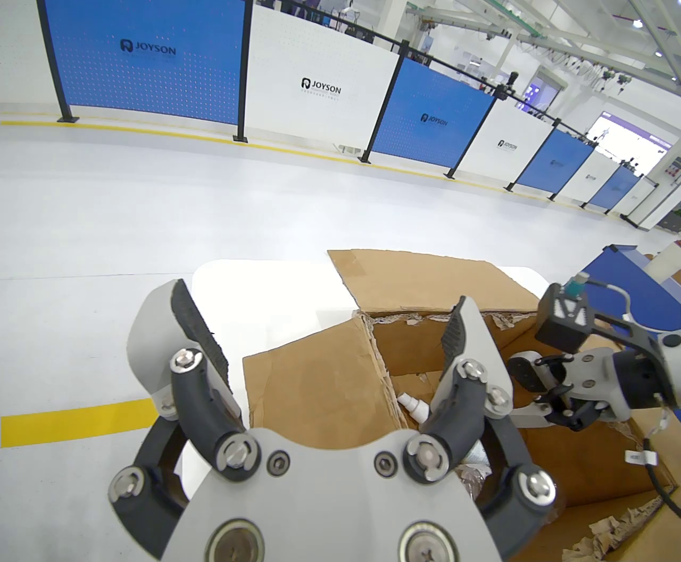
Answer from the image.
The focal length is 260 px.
Q1. please estimate depth for pixel [521, 69]
A1. 4.87 m

Q2. When you look at this picture and think about how far things are from the camera, which would you say is nearer, pixel [459, 60] or pixel [497, 162]?
A2. Pixel [497, 162]

Q3. What's the depth of pixel [372, 97] in this frame?
A3. 2.64 m

Q4. Depth comparison between pixel [603, 147] and pixel [381, 75]: which is farther?
A4. Pixel [603, 147]

Q5. If I'm looking through this camera, how far away is pixel [253, 173]?
A5. 2.10 m

Q6. What distance separates pixel [459, 60] from pixel [381, 75]?
A6. 3.91 m

